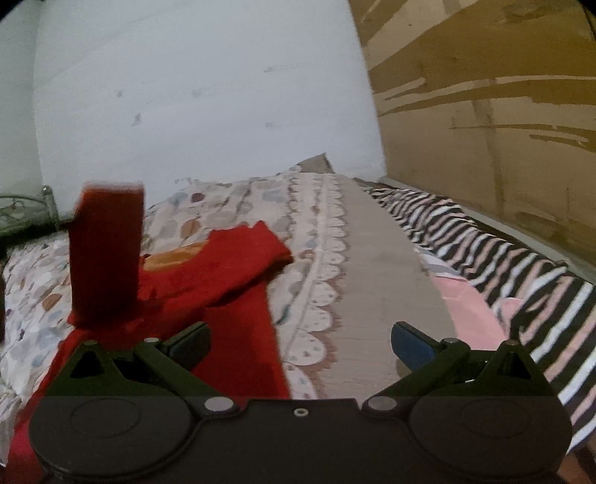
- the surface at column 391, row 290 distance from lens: 0.32m.
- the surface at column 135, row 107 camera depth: 1.29m.
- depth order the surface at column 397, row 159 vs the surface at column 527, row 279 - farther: The surface at column 397, row 159.
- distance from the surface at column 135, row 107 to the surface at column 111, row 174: 0.45m.
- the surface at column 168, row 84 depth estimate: 1.26m.
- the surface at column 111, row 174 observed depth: 1.43m.
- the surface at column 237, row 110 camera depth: 1.36m.
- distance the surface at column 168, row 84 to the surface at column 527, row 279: 1.79m.
